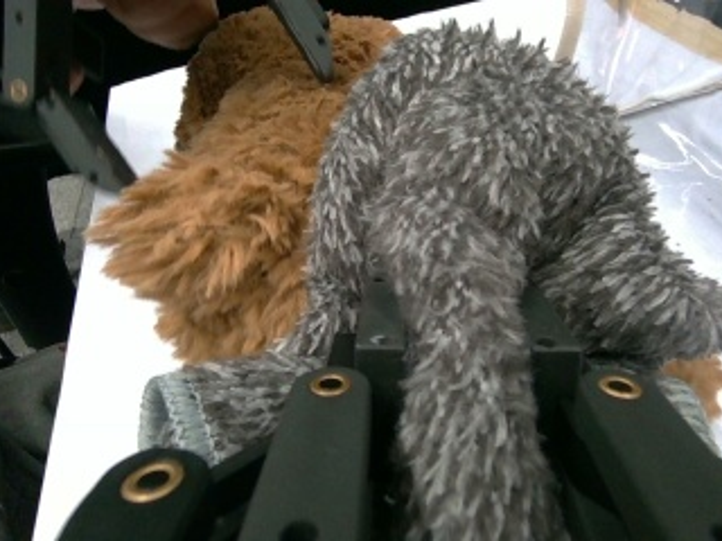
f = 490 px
Judging from the image, how far is the grey fuzzy garment at (472, 204) from the spot at pixel (481, 336)? (in centimetres) Just the number. Answer: 2.7
nearer the camera? the spot at pixel (580, 197) or the spot at pixel (481, 336) Answer: spot at pixel (481, 336)
Of the spot at pixel (247, 303) and the grey fuzzy garment at (472, 204), is the latter farther from the camera? (Y/N) Answer: N
Give me the range from the camera to the spot at pixel (488, 57). (in centimetres) Just the number. Answer: 10.8
At what distance from the camera does the spot at pixel (459, 43) appear? (in centimetres) Just the number. Answer: 11.2
Looking at this photo, what's the depth of the spot at pixel (113, 447)? (in centimetres) Just the number. Answer: 23.7
how far the spot at pixel (488, 57) from the spot at pixel (113, 447)
(in centimetres) Just the number. Answer: 23.3
